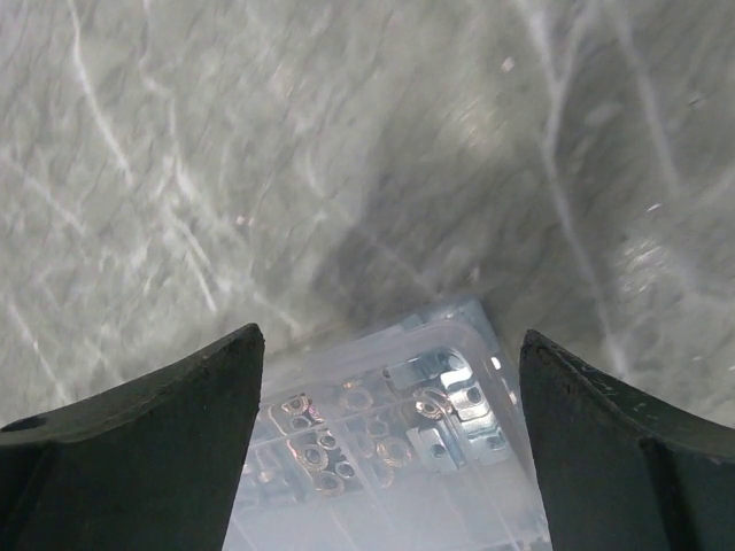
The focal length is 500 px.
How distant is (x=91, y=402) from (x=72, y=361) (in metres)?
0.158

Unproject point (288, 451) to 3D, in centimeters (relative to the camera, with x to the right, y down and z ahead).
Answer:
(-3.2, 7.3, 20.7)

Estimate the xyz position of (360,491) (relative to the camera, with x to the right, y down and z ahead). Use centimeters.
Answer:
(-0.3, 9.0, 20.5)

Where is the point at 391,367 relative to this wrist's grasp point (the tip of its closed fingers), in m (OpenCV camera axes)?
(0.001, 0.016, 0.035)

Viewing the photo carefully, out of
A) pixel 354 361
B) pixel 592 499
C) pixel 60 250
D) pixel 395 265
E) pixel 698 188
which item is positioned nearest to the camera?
pixel 592 499

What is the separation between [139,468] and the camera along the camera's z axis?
0.084m

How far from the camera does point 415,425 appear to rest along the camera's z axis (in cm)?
18.9

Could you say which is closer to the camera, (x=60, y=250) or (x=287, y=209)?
(x=287, y=209)

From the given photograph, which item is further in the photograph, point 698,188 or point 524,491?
point 524,491

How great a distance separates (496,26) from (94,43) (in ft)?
0.434

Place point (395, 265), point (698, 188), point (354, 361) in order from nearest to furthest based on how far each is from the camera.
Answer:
point (698, 188)
point (395, 265)
point (354, 361)

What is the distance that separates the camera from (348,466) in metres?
0.203

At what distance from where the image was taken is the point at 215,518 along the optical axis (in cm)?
11.5

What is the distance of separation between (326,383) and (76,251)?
11.3cm

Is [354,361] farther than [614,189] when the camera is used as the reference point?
Yes

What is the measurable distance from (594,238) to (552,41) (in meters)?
0.056

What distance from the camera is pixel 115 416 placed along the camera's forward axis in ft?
0.276

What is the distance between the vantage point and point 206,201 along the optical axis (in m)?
0.180

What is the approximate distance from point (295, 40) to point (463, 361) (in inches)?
4.64

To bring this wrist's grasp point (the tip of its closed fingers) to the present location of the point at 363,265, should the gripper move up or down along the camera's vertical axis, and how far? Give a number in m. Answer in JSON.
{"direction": "up", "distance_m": 0.022}

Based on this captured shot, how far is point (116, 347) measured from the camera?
0.716ft

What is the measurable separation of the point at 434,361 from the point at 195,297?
0.094 m

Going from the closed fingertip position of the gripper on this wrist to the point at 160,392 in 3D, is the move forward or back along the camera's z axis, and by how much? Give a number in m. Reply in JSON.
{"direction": "back", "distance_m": 0.053}

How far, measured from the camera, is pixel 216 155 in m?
0.172

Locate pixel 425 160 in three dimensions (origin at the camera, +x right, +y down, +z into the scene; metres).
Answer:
(0.018, -0.035, 0.150)

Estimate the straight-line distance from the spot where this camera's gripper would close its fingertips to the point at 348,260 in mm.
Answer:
34

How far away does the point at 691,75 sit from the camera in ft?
0.396
